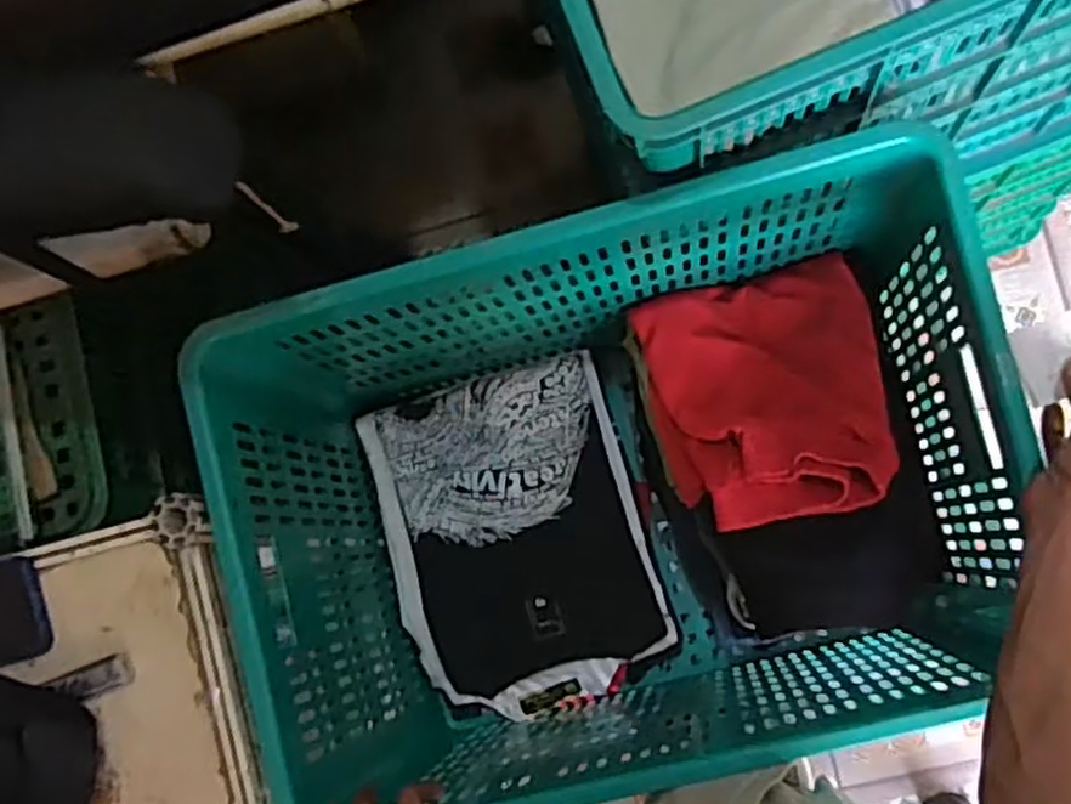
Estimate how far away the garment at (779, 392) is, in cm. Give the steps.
Opposite edges: (751, 279), (811, 517)
Real size: about 22.3 cm
Apparent size = sqrt((811 - 751)^2 + (517 - 279)^2) = 245 px
Focal length: about 900 px
Depth = focal length * real size / apparent size = 900 * 22.3 / 245 = 81.9 cm
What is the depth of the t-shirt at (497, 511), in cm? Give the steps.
Opposite edges: (464, 380), (564, 707)
Real size: about 36.0 cm
Apparent size = sqrt((564 - 464)^2 + (707 - 380)^2) = 342 px
Depth = focal length * real size / apparent size = 900 * 36.0 / 342 = 94.7 cm
